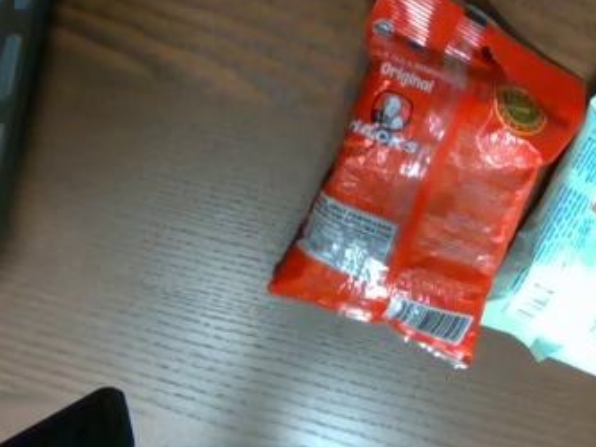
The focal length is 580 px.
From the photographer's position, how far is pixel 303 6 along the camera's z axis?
27.7 cm

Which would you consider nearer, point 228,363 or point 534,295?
point 534,295

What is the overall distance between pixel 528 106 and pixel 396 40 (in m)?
0.068

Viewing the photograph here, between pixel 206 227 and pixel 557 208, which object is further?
pixel 206 227

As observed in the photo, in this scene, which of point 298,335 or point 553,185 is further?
point 298,335

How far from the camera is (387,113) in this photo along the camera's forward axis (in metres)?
0.252

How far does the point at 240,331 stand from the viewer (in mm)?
316

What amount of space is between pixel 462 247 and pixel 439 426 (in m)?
0.120

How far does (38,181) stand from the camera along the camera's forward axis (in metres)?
0.303

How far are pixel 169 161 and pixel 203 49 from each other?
0.057 m

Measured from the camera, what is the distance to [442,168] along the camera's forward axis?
0.258 m

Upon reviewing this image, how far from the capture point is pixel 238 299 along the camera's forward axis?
31.2 centimetres

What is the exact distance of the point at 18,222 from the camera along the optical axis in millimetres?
308

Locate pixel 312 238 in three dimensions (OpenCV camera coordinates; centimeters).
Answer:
(0.8, 0.7, 27.5)

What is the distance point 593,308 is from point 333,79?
0.565ft

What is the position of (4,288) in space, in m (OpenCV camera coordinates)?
(-0.147, 0.033, 0.317)

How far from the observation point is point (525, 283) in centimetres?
27.8

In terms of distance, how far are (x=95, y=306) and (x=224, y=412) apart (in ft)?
0.291

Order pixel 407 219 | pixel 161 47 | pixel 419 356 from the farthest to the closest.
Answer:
pixel 419 356
pixel 161 47
pixel 407 219

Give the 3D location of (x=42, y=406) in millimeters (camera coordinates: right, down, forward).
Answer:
(-135, 98, 332)

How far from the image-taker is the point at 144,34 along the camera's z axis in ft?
0.932

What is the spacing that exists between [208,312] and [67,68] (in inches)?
5.40

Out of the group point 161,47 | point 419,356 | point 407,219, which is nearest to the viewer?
point 407,219
